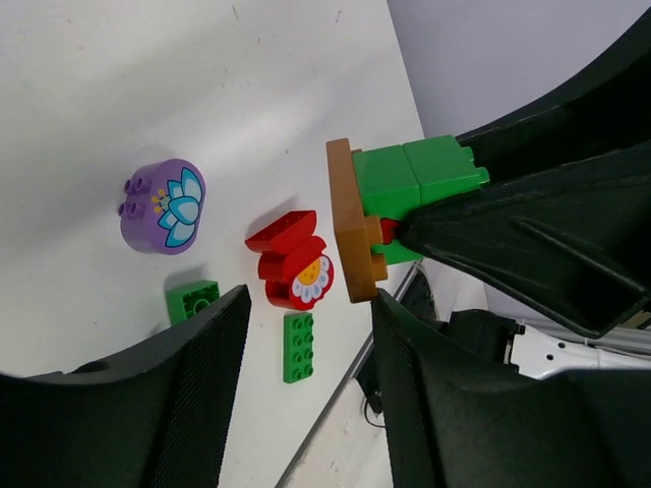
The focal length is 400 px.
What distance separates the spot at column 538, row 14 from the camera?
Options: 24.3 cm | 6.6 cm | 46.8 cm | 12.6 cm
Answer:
46.8 cm
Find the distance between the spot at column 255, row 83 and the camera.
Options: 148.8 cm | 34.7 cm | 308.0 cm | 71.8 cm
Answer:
34.7 cm
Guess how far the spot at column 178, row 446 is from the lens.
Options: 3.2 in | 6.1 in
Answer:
3.2 in
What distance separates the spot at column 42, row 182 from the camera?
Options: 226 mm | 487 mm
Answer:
226 mm
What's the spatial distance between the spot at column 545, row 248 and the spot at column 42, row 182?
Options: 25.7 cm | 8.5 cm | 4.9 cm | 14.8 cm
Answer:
25.7 cm
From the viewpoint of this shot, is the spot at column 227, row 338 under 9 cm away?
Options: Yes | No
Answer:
No
